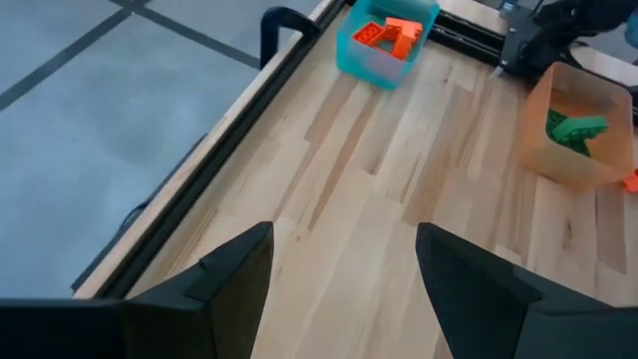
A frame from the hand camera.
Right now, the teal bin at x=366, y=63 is 446 millimeters from the gripper tips.
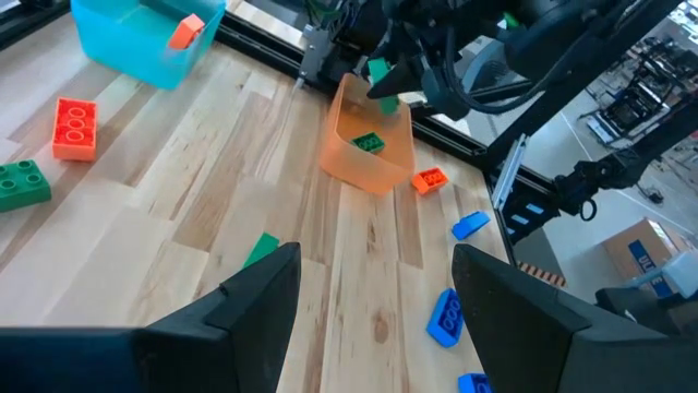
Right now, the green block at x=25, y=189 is 334 millimeters from the gripper tips.
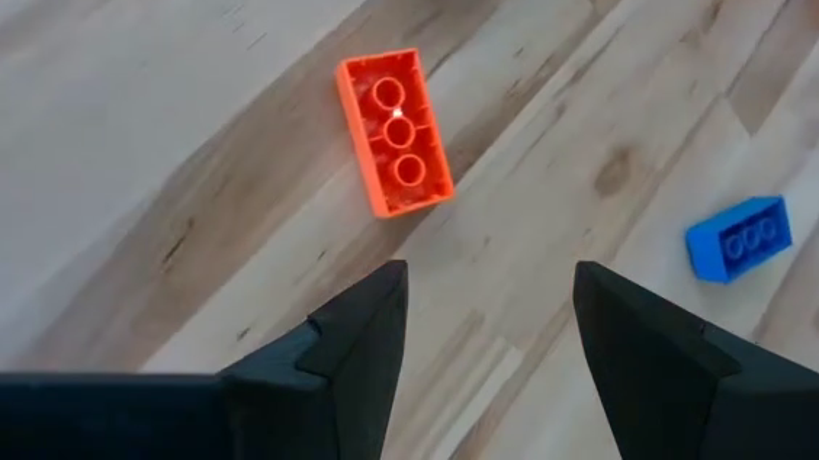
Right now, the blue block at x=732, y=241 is 225 millimeters from the gripper tips.
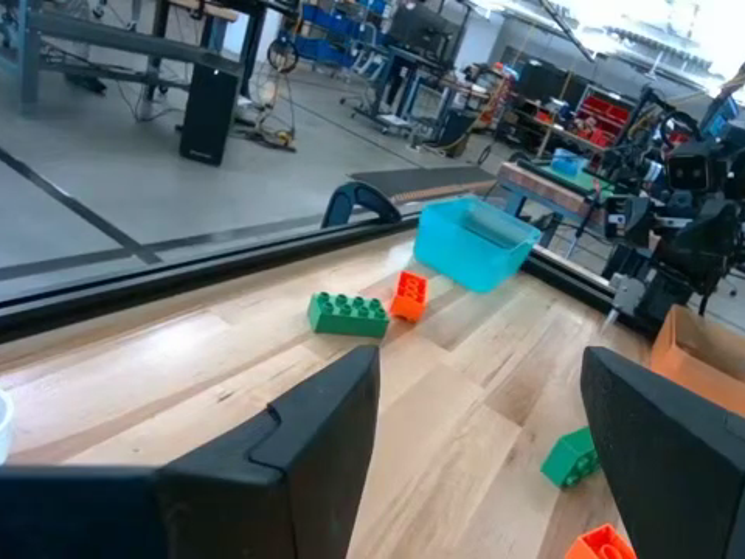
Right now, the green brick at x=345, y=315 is 332 millimeters from the gripper tips.
